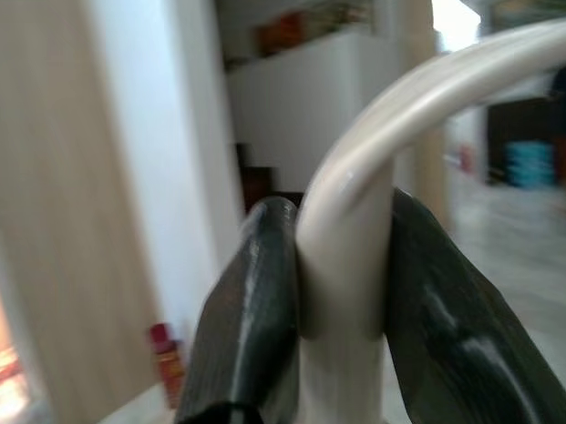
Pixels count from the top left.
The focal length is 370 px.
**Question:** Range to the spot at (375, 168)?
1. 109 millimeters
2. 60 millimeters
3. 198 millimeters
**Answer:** 2.

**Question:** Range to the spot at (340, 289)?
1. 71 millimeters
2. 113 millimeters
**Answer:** 1.

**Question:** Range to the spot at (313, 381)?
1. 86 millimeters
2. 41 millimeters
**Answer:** 1.

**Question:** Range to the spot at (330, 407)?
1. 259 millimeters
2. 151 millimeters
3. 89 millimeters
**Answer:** 3.

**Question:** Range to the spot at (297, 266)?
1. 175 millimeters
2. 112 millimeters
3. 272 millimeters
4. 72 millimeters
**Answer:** 4.

